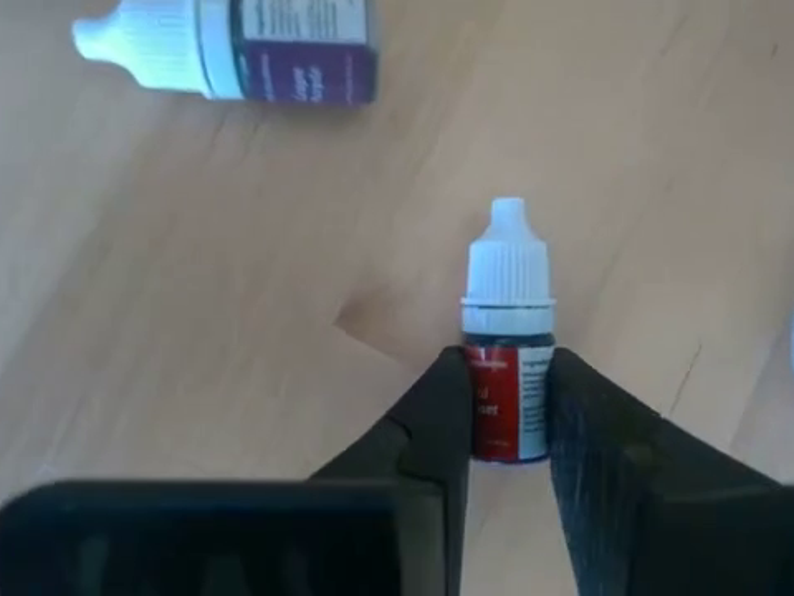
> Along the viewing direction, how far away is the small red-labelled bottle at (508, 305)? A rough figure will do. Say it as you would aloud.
Ten centimetres
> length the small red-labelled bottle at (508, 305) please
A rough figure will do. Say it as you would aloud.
Five centimetres
